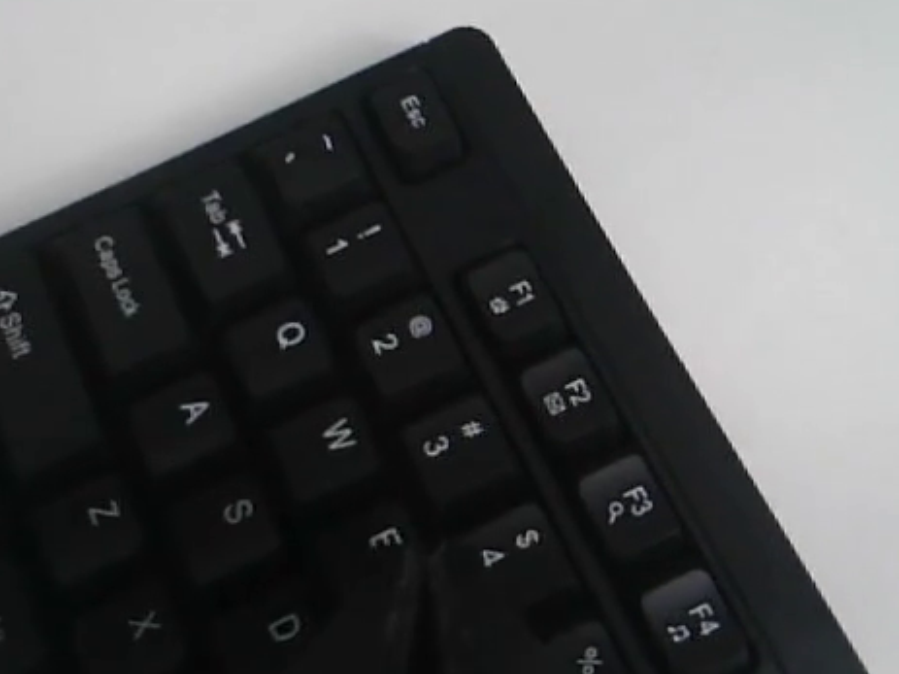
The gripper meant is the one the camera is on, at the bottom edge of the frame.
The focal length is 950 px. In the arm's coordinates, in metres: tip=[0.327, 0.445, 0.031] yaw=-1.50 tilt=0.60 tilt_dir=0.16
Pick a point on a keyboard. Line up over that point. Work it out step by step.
Keyboard: pixel (115, 447)
Where the gripper would land: (426, 663)
Gap right in the picture ~ -0.050 m
Gap up in the picture ~ 0.032 m
Picture right, in the arm's axes = (cos(yaw), sin(yaw)) = (cos(-1.50), sin(-1.50)) = (0.071, -0.997)
Picture up, in the arm's axes = (-sin(yaw), cos(yaw)) = (0.997, 0.071)
Move = gap right * picture right + gap up * picture up = -0.050 * (0.071, -0.997) + 0.032 * (0.997, 0.071) = (0.028, 0.052) m
New position = tip + move = (0.327, 0.445) + (0.028, 0.052) = (0.355, 0.497) m
Distance to move = sqrt(0.028**2 + 0.052**2) = 0.059 m
Lined up before the move (within 0.02 m)? 0.059 >= 0.02, so no
